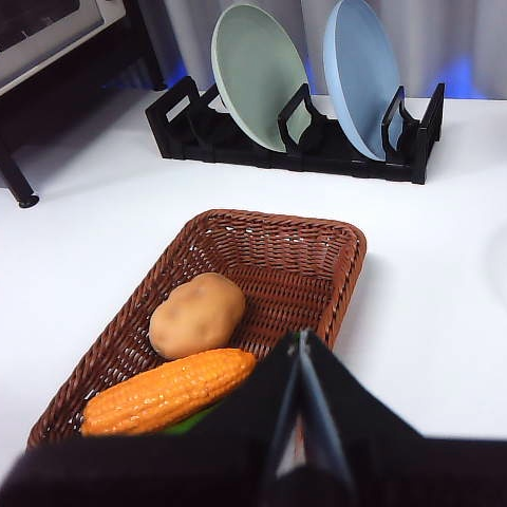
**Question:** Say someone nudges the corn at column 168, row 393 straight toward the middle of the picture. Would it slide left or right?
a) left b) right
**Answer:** b

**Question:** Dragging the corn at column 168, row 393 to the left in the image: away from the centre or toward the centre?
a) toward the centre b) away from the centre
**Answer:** b

